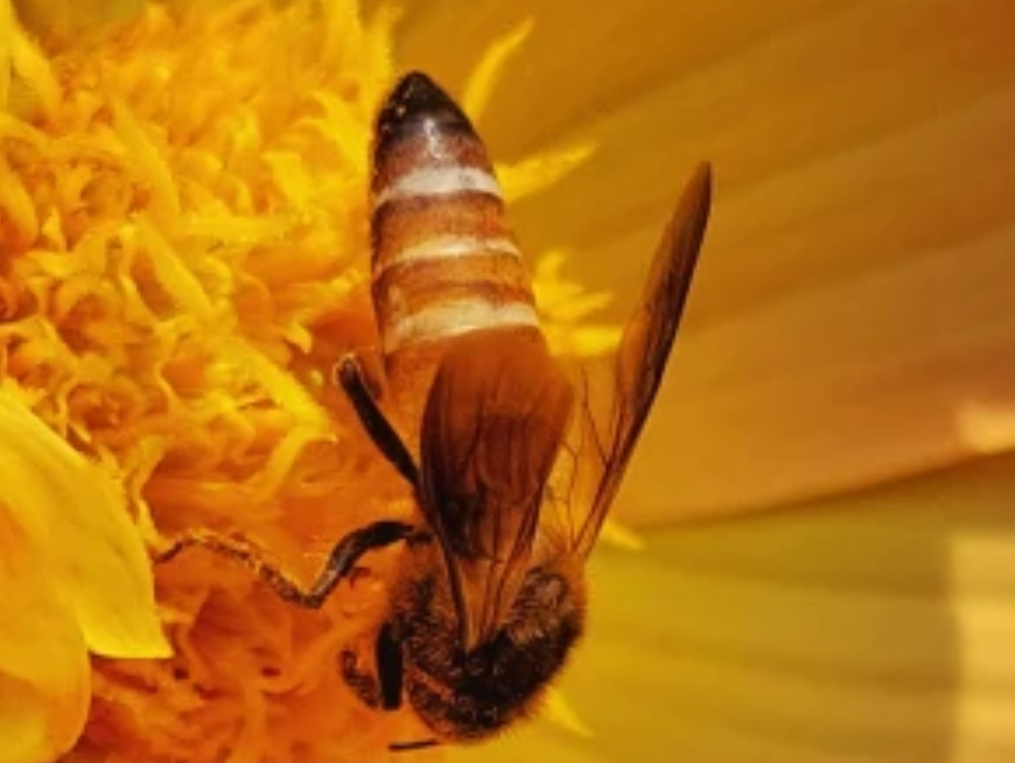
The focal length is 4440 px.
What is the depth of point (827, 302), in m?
0.122
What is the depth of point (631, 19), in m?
0.120
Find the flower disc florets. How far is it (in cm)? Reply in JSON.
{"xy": [180, 365], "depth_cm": 10.9}
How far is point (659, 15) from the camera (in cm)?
11.9
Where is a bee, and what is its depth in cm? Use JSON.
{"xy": [477, 428], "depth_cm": 10.8}
